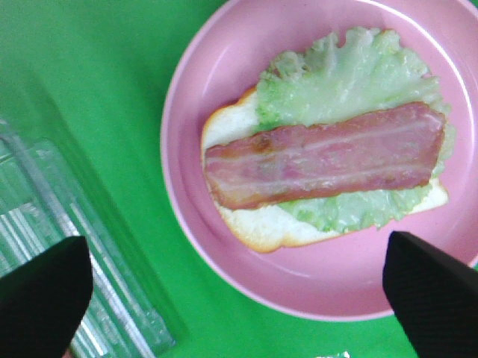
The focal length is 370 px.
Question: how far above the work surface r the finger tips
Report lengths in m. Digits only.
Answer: 0.129

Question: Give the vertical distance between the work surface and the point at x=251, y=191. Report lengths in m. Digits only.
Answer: 0.031

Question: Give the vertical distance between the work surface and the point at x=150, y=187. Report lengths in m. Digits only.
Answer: 0.000

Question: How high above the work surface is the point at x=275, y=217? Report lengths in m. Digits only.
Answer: 0.025

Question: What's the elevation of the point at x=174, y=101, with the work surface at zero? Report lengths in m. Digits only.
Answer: 0.031

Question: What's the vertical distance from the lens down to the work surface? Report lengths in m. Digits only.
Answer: 0.242

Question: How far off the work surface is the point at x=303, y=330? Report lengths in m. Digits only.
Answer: 0.000

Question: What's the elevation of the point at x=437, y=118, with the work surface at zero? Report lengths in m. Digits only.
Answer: 0.032

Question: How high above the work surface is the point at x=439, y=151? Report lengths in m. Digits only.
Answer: 0.029

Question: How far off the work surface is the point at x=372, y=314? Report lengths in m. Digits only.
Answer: 0.034

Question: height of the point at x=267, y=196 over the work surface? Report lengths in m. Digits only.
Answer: 0.031

